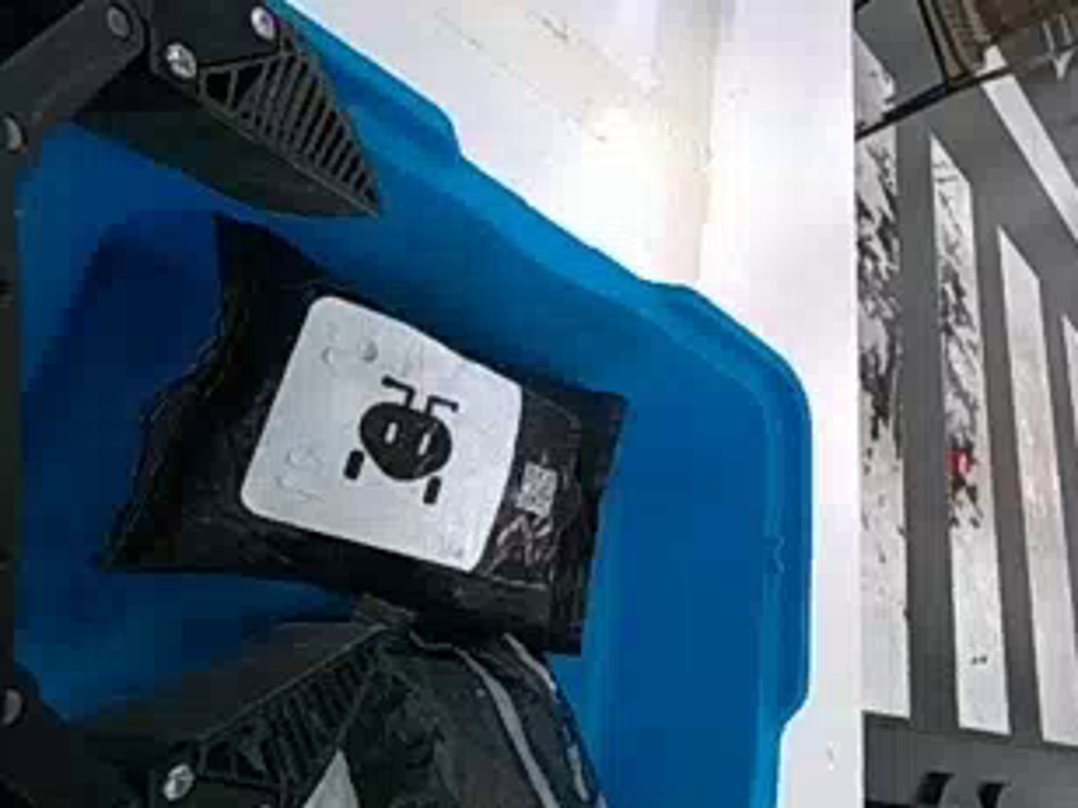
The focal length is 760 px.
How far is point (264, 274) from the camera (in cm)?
18.1
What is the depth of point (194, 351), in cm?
19.4
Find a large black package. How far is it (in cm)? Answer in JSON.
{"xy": [358, 466], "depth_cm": 18.5}
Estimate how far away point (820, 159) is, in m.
0.512
